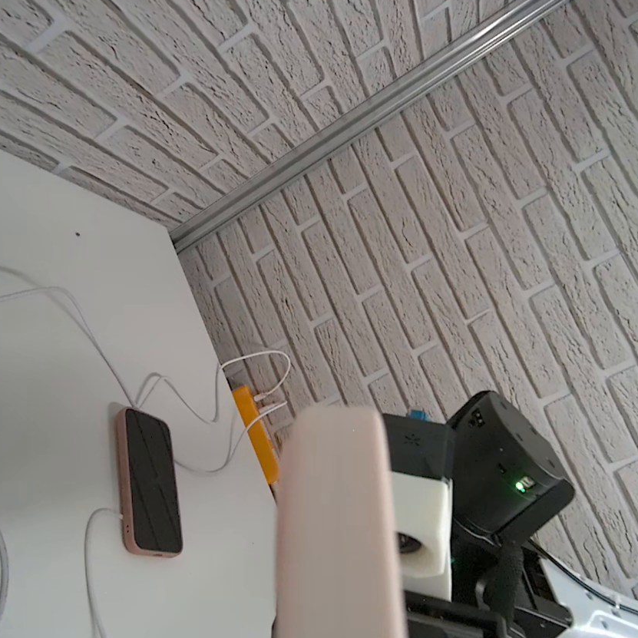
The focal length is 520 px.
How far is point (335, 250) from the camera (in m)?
0.832
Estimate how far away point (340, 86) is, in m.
0.735
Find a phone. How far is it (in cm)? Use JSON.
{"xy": [143, 436], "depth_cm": 55.6}
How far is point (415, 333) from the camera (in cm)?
80.0
